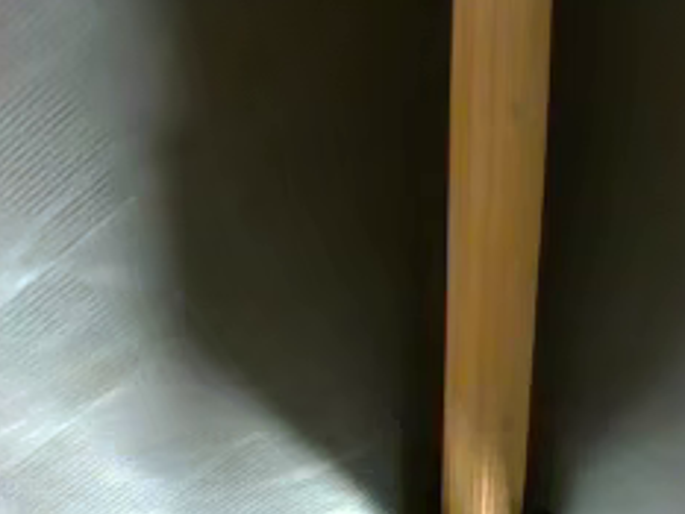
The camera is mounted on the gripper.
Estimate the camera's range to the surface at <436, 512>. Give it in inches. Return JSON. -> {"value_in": 3.9}
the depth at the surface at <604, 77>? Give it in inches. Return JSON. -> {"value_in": 3.1}
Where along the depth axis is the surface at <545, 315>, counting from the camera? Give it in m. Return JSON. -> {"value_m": 0.088}
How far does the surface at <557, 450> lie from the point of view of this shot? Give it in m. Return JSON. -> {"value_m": 0.094}
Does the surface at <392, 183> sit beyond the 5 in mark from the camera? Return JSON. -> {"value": false}
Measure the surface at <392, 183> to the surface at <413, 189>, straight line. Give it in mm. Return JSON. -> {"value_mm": 2}
